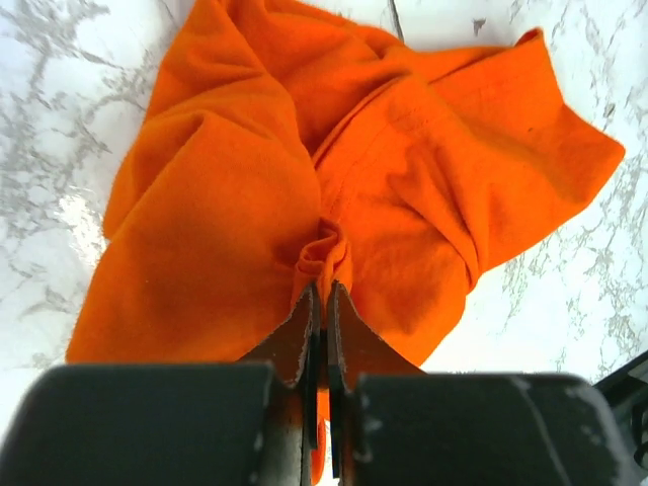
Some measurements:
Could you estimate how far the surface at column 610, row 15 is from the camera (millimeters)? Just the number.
256
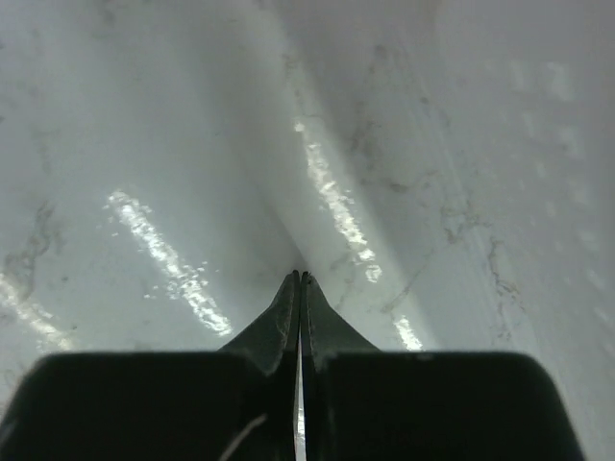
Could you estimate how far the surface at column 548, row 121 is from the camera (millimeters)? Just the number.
144
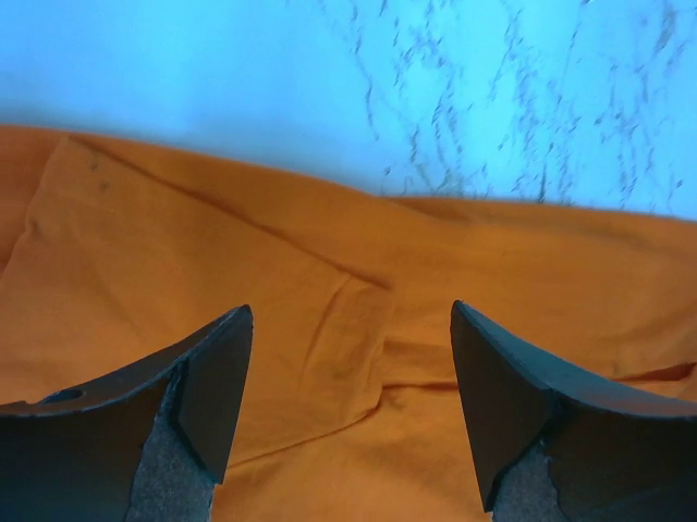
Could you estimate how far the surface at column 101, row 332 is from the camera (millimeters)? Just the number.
171
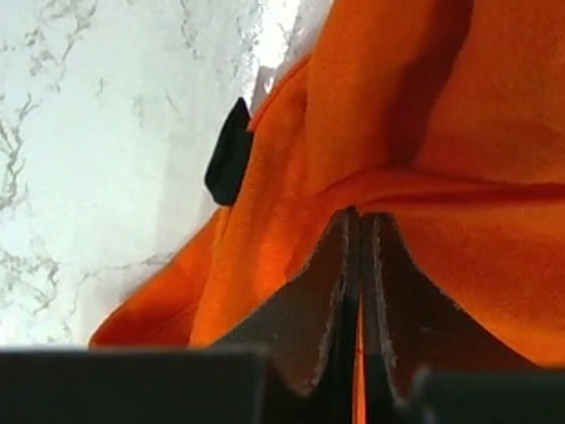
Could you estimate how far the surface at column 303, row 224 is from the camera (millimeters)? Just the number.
174
